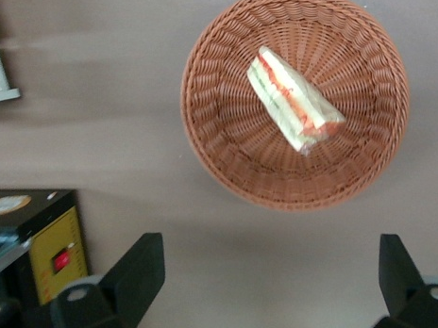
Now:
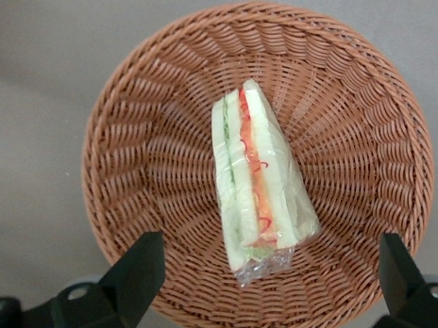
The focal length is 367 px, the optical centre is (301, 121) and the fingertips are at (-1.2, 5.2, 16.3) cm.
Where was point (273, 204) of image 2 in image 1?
[303, 107]
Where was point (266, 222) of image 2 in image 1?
[304, 118]
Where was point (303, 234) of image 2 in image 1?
[329, 118]
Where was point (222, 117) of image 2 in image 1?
[255, 76]
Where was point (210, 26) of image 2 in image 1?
[223, 26]
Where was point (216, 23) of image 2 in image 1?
[226, 22]
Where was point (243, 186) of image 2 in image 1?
[283, 106]
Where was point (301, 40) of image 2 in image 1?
[280, 7]
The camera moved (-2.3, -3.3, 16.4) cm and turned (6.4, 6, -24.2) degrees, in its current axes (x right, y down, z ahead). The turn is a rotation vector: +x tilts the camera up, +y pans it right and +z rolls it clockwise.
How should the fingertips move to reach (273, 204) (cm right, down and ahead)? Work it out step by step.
In image 1: (303, 107)
Lens distortion: small
Corrected for the turn = (303, 107) rotated by (-6.4, -6, 24.2) degrees = (263, 141)
Disparity in y = 141 - 204 = -63 px
Pixels from centre = 141 - 121 = 20 px
Depth = (focal length * move down - pixels from centre * move ahead) / disparity = (367 * (-3.3) - 20 * 16.4) / (-63) = (-1211.1 - 328) / (-63) = -1539.1 / (-63) = 24.4 cm
Right of the camera = (x - centre x) * depth / focal length = (273 - 301) * 24.4 / 367 = -1.9 cm
Down from the camera = (y - centre y) * depth / focal length = (204 - 121) * 24.4 / 367 = 5.5 cm
From the fingertips = (right, down, depth) - fingertips = (-1.9, 5.5, 24.4) - (-1.2, 5.2, 16.3) = (-0.7, 0.3, 8.1) cm
Between the fingers? no
